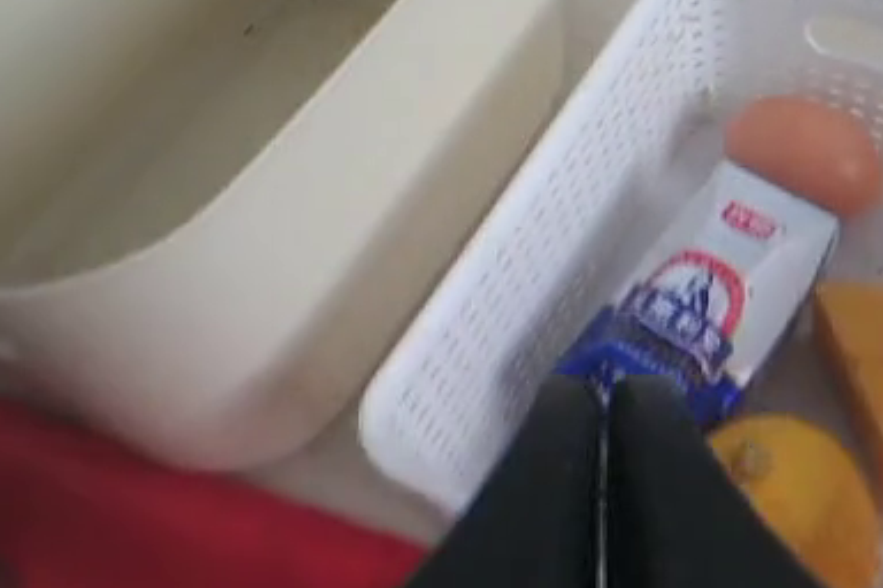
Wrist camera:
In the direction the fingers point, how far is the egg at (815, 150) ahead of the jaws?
25.3 cm
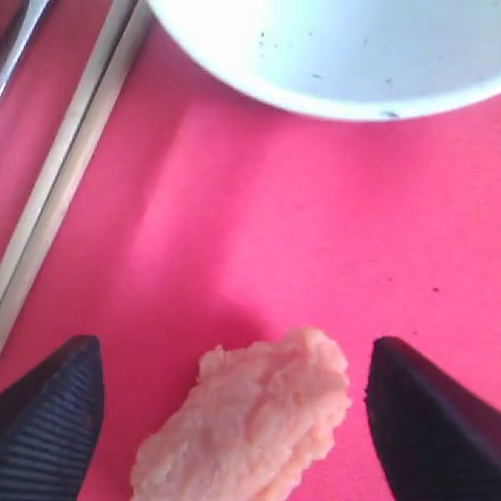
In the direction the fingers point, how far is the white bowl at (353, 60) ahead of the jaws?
7.7 cm
